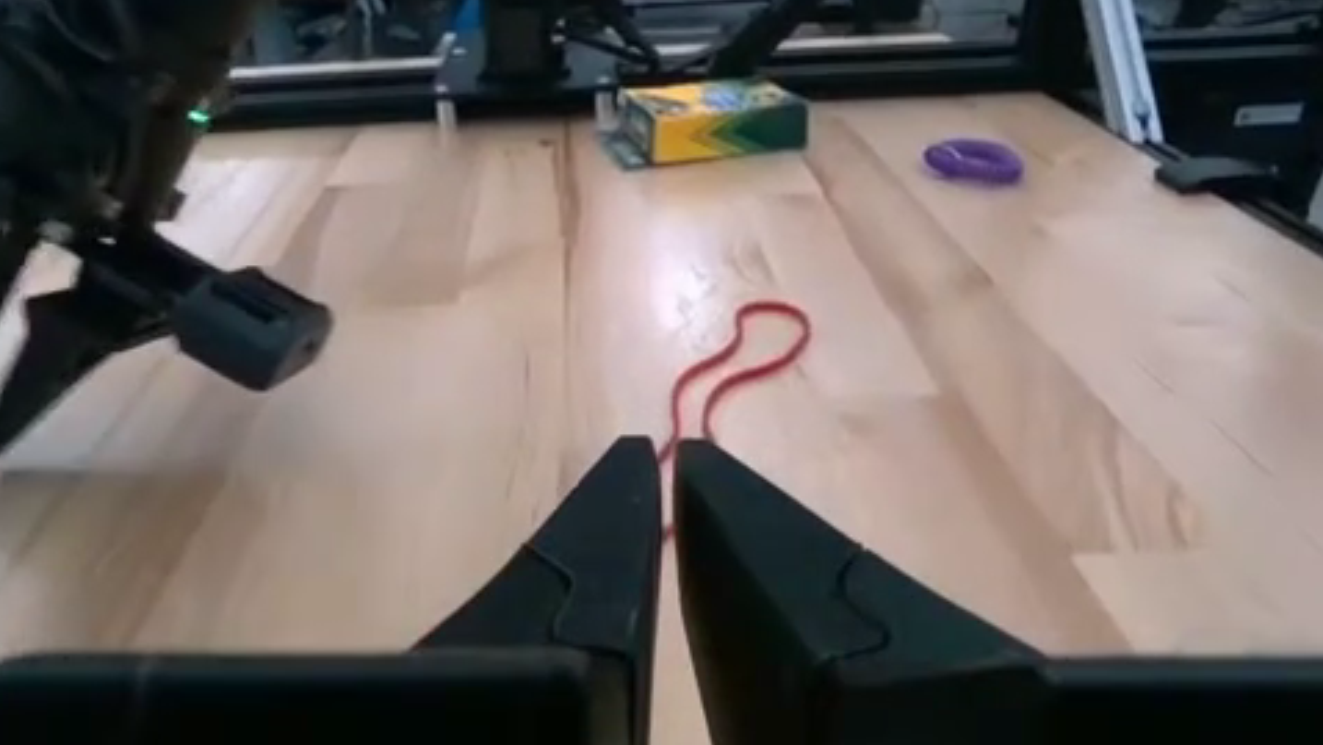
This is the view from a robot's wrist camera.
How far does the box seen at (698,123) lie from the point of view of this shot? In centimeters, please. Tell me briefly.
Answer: 51.8 cm, roughly.
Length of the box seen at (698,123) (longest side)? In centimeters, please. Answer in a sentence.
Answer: I'd guess 11.9 cm.
